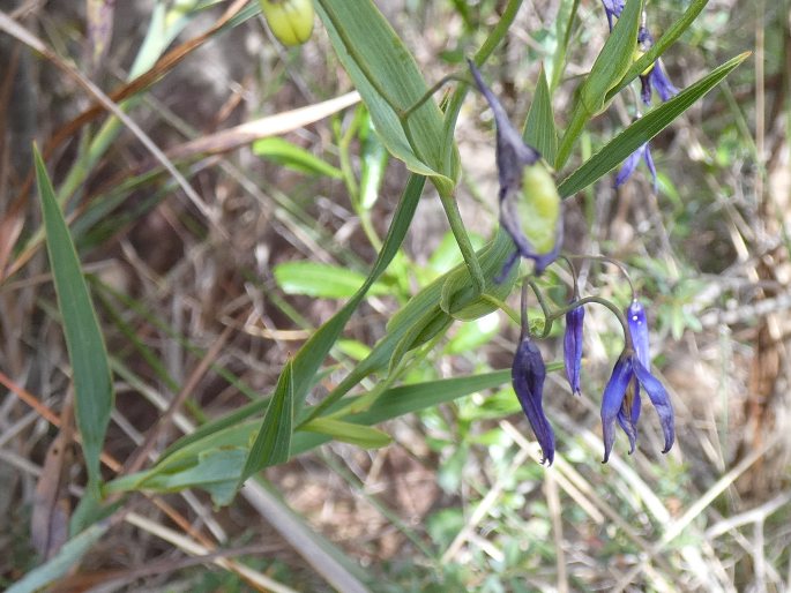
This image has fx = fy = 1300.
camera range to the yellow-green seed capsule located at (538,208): 0.118 m.
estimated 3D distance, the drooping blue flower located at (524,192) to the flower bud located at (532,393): 0.036 m.
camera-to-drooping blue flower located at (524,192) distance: 0.119 m.
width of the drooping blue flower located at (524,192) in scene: 0.005 m.
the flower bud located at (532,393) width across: 0.003 m.
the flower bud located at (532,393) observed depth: 0.148 m.
